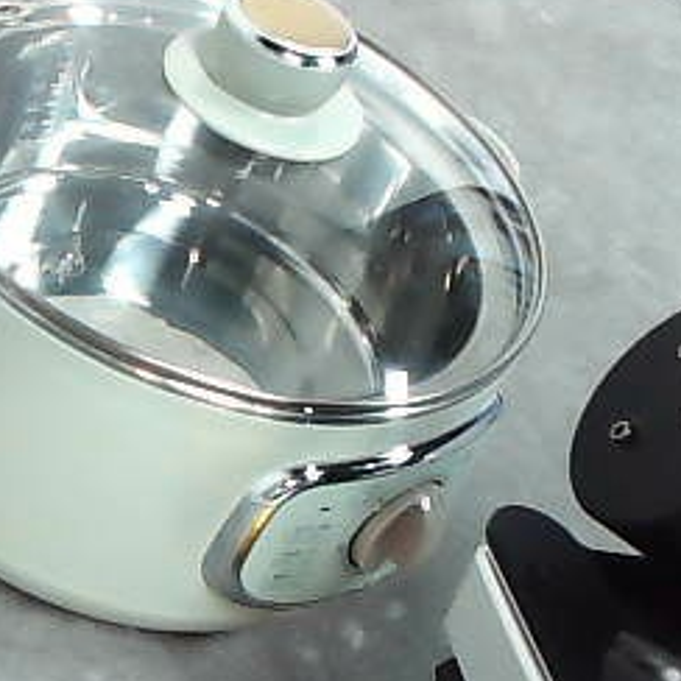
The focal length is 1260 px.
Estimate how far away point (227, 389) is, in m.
0.36
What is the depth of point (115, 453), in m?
0.38
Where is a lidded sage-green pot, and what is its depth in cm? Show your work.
Pixel: (110, 461)
Edge pixels: (11, 586), (298, 12)
Size in pixels = sqrt((298 - 11)^2 + (586 - 12)^2) = 642 px
Real size ≈ 21.1 cm
Depth = focal length * real size / size in pixels = 1260 * 21.1 / 642 = 41.4 cm
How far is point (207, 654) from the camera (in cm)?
47.0
